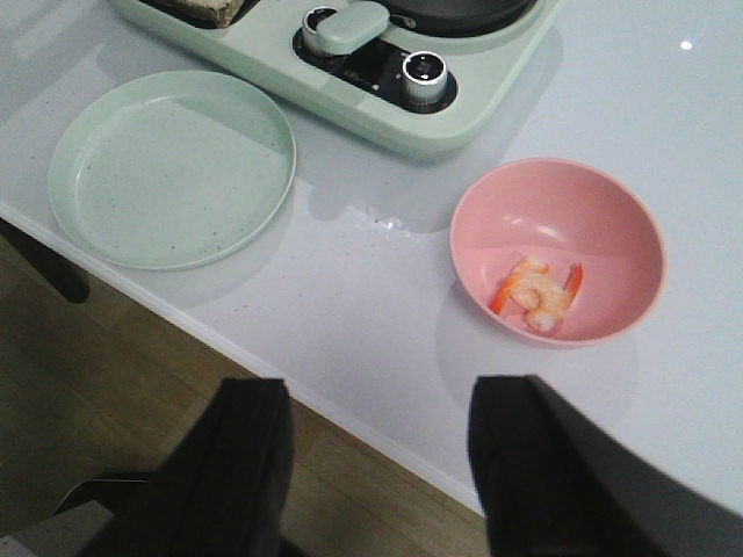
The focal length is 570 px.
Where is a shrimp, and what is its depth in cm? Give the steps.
Location: (546, 301)
Endpoints: (510, 274), (570, 304)
Apparent size = √((570 - 510)² + (304 - 274)²) = 67 px
Real size ≈ 4.4 cm
Distance = focal length × real size / apparent size = 570 × 4.4 / 67 = 37.4 cm
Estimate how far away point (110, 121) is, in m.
0.471
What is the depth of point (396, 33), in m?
0.443
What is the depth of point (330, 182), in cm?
45.4
